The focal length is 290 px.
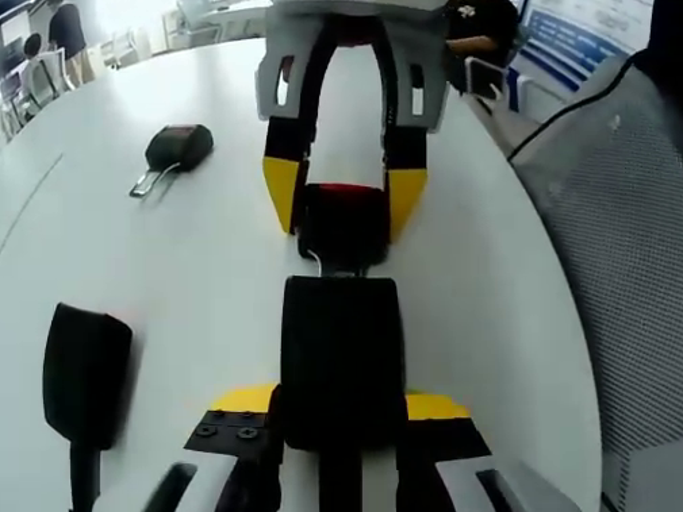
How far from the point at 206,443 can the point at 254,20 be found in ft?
6.93

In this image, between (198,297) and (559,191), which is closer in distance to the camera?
(198,297)

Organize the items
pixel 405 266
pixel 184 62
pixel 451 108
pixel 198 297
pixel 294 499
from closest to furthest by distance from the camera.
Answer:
pixel 294 499 → pixel 198 297 → pixel 405 266 → pixel 451 108 → pixel 184 62

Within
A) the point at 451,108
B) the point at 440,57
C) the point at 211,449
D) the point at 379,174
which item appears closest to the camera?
the point at 211,449

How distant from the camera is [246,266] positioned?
15.7 centimetres

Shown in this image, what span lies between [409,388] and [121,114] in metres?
0.47

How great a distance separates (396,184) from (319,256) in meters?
0.06

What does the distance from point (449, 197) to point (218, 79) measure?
1.171ft

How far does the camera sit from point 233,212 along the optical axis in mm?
179

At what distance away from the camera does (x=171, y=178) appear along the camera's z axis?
198 millimetres

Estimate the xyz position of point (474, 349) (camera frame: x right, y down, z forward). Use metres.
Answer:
(0.071, 0.050, 0.136)

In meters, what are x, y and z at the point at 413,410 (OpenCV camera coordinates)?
(0.025, 0.053, 0.087)

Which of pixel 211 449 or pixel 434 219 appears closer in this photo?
pixel 211 449

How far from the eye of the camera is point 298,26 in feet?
0.36

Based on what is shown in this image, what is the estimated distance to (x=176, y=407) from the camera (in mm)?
108

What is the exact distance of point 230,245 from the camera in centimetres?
16.4

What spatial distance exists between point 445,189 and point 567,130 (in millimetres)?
135

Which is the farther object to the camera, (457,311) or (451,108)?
(451,108)

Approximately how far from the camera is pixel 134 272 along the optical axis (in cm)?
14.8

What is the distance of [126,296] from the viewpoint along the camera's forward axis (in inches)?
5.42

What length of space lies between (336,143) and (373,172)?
47 millimetres

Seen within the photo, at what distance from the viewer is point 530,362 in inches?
5.14

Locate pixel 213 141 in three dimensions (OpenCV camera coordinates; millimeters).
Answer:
(-114, -103, 223)
